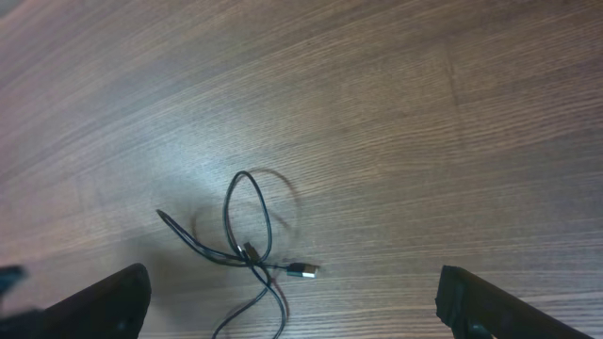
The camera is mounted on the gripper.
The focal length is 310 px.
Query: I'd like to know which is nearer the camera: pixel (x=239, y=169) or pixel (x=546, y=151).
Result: pixel (x=546, y=151)
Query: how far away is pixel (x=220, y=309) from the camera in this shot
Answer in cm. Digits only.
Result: 34.7
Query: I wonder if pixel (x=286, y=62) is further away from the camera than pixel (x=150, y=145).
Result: no
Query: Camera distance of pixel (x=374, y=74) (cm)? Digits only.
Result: 28.1
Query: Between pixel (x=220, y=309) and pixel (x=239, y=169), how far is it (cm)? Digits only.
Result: 16.3
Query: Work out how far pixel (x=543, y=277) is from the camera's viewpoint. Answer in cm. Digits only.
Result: 23.9
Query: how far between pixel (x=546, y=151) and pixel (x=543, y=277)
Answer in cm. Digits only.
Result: 10.0
